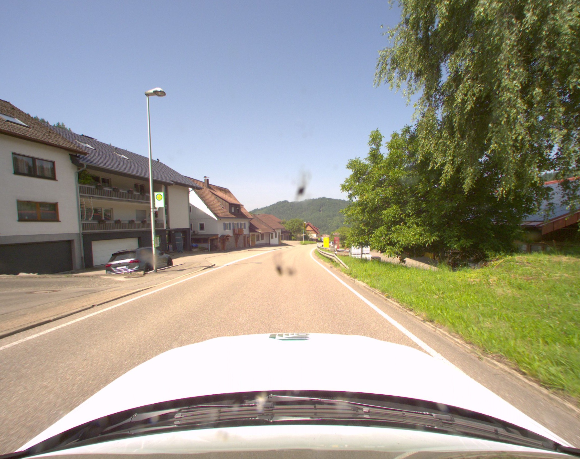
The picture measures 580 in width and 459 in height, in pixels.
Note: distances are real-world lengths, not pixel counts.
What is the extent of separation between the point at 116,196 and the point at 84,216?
3.20 m

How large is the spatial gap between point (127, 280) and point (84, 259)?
1256 centimetres

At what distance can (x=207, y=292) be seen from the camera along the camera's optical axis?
23.9 feet

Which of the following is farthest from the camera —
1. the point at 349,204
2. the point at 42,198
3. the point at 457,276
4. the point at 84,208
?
the point at 84,208

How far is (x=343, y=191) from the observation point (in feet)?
48.8

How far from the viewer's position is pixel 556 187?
24.9 ft

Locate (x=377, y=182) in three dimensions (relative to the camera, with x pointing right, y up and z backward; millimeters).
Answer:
(5160, 2695, -14885)

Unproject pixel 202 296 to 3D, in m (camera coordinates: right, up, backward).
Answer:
(-2.40, -1.80, -6.67)

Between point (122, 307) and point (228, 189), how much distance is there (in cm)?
5130

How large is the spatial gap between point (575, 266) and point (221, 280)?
34.6ft

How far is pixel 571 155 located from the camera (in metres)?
6.47

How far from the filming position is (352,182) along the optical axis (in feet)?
50.2

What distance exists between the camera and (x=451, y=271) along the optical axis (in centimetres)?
790

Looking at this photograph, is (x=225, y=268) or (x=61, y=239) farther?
(x=61, y=239)

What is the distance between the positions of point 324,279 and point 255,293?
3.65 meters

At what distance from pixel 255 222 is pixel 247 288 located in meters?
53.6

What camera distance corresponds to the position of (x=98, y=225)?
19616 mm

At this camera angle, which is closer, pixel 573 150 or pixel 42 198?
pixel 573 150

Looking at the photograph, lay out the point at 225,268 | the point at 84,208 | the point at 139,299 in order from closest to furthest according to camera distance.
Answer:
the point at 139,299
the point at 225,268
the point at 84,208

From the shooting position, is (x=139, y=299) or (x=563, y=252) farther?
(x=563, y=252)

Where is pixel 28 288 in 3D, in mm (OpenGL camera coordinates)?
(-9290, -2049, -8560)

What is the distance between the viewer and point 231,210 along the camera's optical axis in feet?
146

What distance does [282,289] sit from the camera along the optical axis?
7.71 metres
